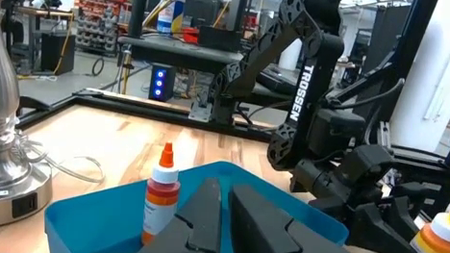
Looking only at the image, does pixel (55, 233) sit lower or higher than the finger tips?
lower
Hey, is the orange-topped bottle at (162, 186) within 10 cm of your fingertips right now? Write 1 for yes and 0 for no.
0
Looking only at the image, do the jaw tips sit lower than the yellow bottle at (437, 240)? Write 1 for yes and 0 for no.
0
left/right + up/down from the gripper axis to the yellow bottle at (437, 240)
right: 23.1 cm / down: 15.0 cm
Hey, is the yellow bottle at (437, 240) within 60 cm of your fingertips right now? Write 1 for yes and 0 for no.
1
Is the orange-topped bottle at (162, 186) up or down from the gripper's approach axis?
down
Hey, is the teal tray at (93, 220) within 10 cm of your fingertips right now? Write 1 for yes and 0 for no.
0
